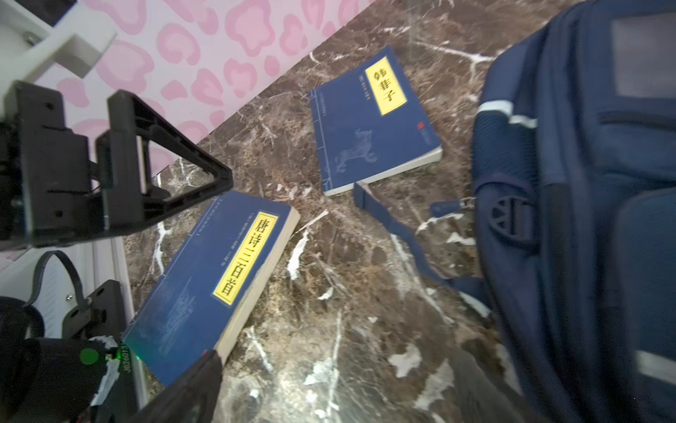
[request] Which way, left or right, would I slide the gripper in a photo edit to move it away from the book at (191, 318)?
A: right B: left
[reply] A
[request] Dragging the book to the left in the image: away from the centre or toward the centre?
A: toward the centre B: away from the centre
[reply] B
